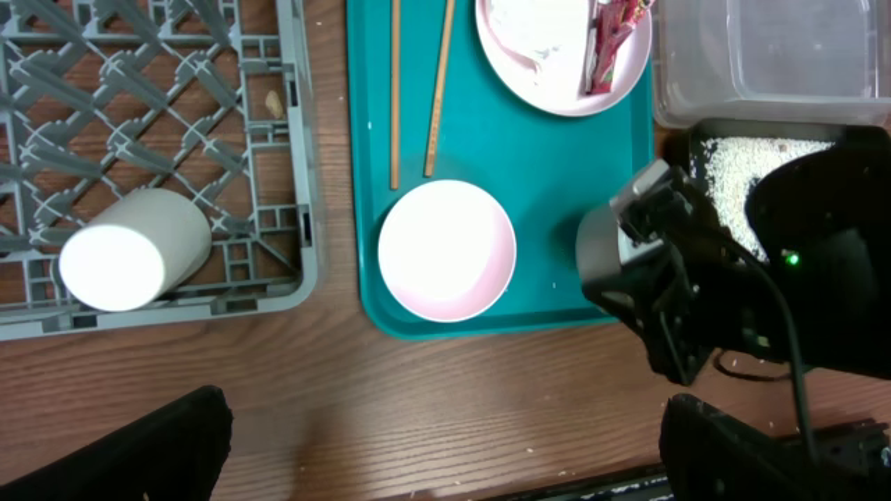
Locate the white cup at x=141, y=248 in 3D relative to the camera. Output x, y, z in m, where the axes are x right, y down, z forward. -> (-0.185, -0.002, 0.272)
